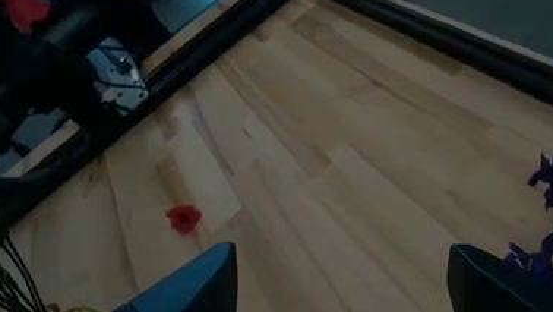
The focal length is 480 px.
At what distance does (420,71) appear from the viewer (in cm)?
46.9

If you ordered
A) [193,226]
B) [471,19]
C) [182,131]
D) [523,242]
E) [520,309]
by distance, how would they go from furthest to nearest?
[471,19] → [182,131] → [193,226] → [523,242] → [520,309]

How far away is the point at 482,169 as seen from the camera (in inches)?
14.19

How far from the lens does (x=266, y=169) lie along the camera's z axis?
1.626ft

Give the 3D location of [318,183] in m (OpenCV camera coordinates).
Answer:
(0.039, 0.026, 0.443)

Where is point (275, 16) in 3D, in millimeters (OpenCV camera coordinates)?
(0, -203, 708)

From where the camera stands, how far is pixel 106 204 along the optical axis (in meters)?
0.618

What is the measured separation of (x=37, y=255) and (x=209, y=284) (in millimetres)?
628

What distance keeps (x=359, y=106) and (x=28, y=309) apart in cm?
33.6

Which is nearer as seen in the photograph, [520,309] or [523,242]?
[520,309]

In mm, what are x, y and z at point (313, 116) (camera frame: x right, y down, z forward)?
(40, -42, 512)

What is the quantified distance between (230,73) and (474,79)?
0.347 m

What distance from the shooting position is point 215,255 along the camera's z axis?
0.317 feet

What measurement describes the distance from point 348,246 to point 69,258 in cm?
37.3

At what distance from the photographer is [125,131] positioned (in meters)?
0.721

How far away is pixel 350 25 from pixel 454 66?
178 millimetres

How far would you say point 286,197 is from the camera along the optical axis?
1.487 feet

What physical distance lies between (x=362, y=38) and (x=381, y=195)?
0.772ft

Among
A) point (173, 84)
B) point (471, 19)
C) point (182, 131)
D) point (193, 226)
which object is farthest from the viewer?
point (471, 19)

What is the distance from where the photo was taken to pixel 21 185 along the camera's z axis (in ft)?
2.320

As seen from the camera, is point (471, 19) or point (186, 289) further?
point (471, 19)

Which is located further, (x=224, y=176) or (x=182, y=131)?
(x=182, y=131)

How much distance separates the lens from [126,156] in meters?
0.670
